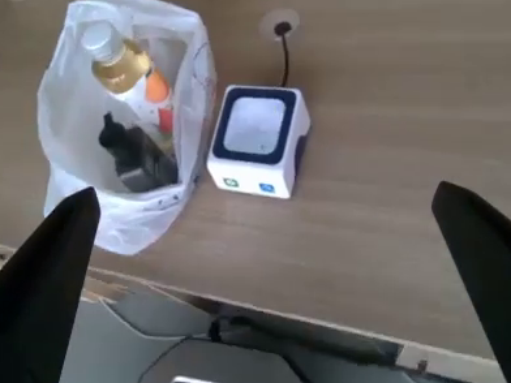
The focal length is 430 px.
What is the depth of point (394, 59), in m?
0.534
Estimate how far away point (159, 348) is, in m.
1.232
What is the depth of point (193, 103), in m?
0.515
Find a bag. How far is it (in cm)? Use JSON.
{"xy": [163, 26], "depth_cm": 53.6}
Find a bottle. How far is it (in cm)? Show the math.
Pixel: (125, 73)
Opposite edges: (114, 95), (150, 58)
Size in the image = sqrt((150 - 114)^2 + (95 - 58)^2) = 52 px
Physical size: about 5.8 cm
Distance from the camera = focal length * physical size / size in the image = 430 * 5.8 / 52 = 48.0 cm
